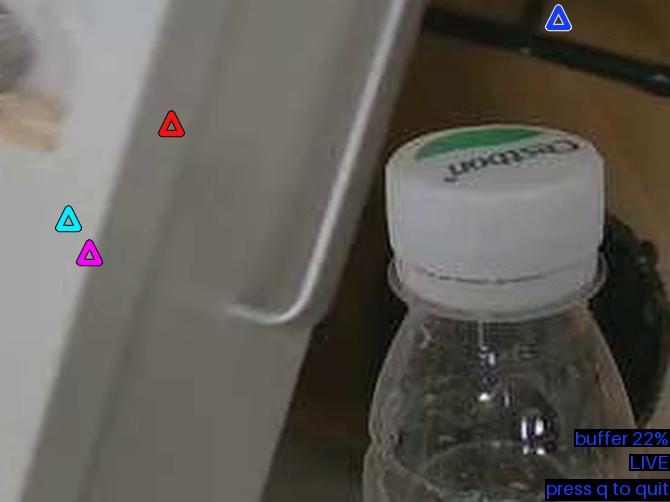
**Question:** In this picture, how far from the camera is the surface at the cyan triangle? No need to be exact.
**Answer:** The distance from the camera to the surface at the cyan triangle is 329 mm.

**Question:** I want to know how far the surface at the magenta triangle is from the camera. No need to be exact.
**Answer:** From the lens, the surface at the magenta triangle is about 323 mm away.

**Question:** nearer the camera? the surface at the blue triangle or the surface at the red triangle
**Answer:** Between the surface at the blue triangle and the surface at the red triangle, the lens is nearest to the surface at the red triangle.

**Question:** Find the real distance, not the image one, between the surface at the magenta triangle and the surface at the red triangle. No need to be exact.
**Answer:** The 3D distance between the surface at the magenta triangle and the surface at the red triangle comes to 72 mm.

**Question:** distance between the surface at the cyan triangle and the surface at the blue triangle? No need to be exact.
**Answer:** Taking depth into account, the surface at the cyan triangle and the surface at the blue triangle are 856 mm apart.

